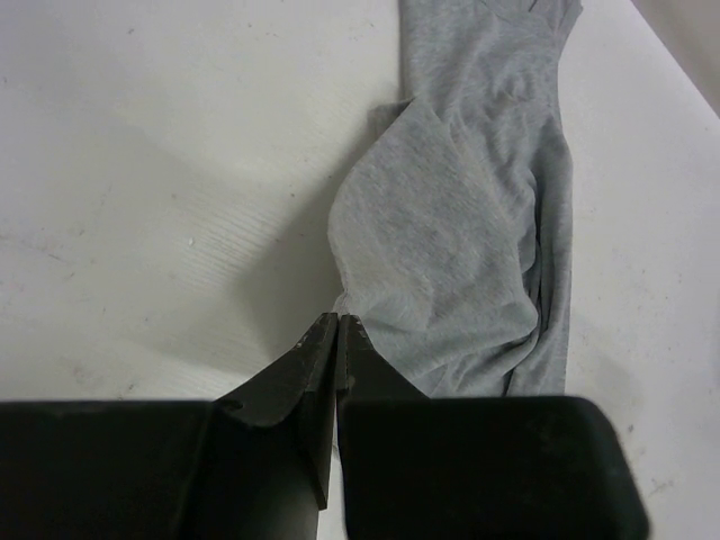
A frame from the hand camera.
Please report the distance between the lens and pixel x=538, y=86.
~379 mm.

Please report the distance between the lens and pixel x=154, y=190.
~225 mm.

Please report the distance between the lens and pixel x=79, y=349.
~206 mm.

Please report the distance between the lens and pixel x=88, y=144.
~212 mm.

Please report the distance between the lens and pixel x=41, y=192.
~202 mm.

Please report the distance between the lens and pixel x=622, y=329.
~423 mm.

